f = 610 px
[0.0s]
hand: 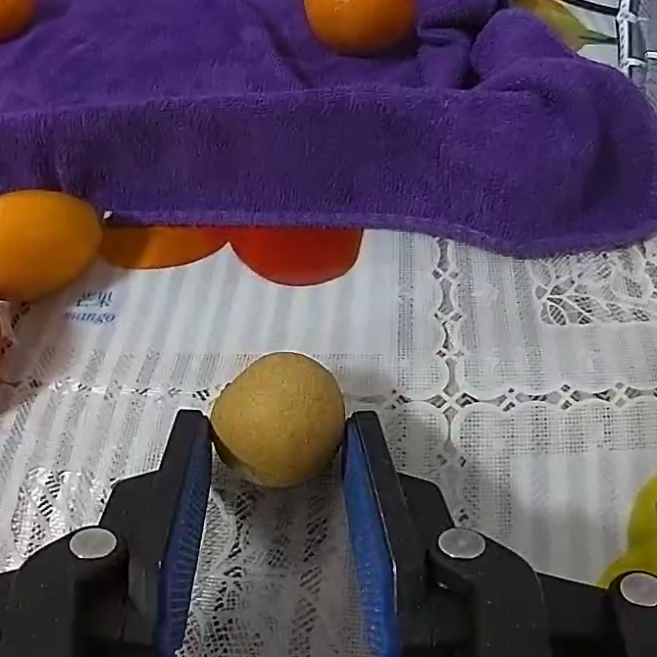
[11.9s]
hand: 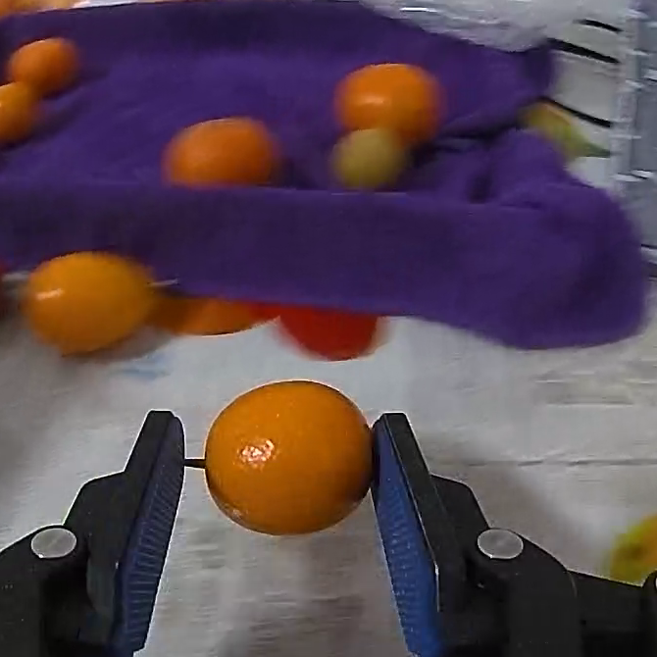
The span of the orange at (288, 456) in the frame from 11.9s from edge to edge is 1.2 in.
